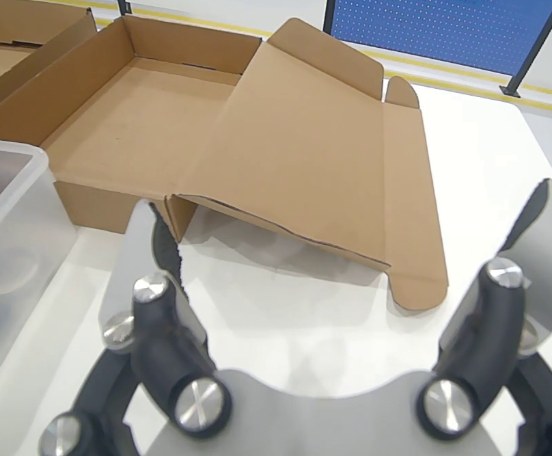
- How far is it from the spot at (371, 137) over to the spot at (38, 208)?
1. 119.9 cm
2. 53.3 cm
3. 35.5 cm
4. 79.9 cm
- 3
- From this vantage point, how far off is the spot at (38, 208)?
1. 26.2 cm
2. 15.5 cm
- 1
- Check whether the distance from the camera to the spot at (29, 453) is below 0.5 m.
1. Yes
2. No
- 1
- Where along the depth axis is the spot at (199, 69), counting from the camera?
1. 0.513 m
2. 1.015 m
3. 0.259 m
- 1
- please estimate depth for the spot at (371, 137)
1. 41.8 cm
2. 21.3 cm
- 1
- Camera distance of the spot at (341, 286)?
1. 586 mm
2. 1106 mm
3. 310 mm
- 3
